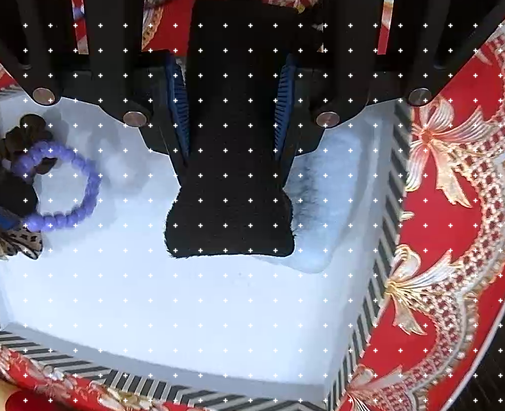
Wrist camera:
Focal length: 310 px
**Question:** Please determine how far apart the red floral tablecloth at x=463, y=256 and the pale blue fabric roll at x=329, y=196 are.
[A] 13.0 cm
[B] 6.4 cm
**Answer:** [A] 13.0 cm

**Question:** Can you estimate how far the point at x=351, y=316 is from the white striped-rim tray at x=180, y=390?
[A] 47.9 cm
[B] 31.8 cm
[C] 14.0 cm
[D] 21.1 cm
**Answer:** [C] 14.0 cm

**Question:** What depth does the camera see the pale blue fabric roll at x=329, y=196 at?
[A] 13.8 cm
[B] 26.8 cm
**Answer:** [A] 13.8 cm

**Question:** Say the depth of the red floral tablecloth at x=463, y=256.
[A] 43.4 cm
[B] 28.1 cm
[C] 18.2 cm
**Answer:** [C] 18.2 cm

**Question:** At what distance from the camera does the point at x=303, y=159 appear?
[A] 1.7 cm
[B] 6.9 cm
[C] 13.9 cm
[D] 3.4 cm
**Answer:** [C] 13.9 cm

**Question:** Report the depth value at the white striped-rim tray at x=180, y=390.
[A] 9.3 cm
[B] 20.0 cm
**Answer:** [B] 20.0 cm

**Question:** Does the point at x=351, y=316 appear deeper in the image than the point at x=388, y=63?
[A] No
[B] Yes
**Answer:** [B] Yes

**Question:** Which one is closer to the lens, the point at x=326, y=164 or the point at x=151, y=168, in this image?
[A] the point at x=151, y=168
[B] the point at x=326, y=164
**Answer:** [B] the point at x=326, y=164

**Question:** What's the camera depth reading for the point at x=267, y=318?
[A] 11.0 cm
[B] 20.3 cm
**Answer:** [B] 20.3 cm

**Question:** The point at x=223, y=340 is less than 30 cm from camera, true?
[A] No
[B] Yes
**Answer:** [B] Yes

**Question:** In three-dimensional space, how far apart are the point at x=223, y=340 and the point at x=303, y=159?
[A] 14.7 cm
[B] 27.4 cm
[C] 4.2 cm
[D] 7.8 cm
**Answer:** [A] 14.7 cm

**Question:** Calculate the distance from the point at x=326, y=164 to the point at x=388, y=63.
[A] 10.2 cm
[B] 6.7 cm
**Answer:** [B] 6.7 cm

